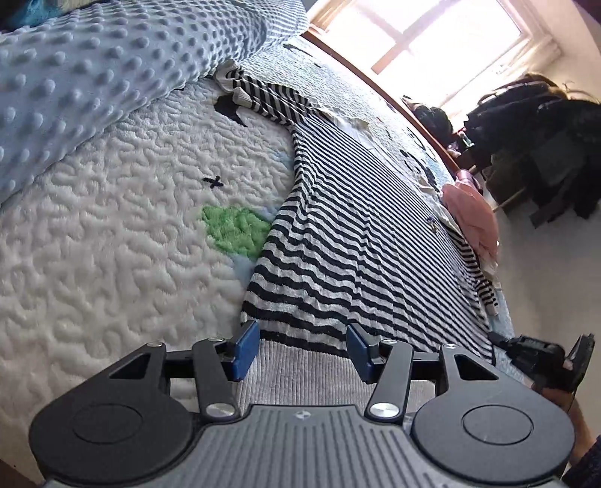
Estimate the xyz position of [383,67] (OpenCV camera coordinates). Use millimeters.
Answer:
(733, -1749, 2042)

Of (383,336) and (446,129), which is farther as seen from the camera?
(446,129)

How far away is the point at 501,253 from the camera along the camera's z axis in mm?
1408

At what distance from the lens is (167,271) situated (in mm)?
161

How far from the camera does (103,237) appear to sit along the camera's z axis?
0.464 feet

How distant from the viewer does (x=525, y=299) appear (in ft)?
3.795

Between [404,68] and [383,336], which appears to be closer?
[383,336]

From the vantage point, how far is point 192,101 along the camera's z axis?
0.265 metres

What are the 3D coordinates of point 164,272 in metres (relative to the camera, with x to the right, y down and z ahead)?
(-0.086, 0.009, 0.159)

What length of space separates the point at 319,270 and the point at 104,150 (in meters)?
0.208

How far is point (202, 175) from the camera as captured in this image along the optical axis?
0.219 metres

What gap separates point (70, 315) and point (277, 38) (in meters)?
0.678

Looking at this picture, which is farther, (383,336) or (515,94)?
(515,94)

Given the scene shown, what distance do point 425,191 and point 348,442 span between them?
661 mm

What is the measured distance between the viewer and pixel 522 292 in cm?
118.8

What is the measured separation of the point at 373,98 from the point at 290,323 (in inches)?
42.54

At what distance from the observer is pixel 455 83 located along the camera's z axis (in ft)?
6.513

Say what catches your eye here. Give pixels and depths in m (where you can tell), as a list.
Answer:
- black-and-white striped sweater [349,240]: 0.297 m
- dotted blue pillow [94,75]
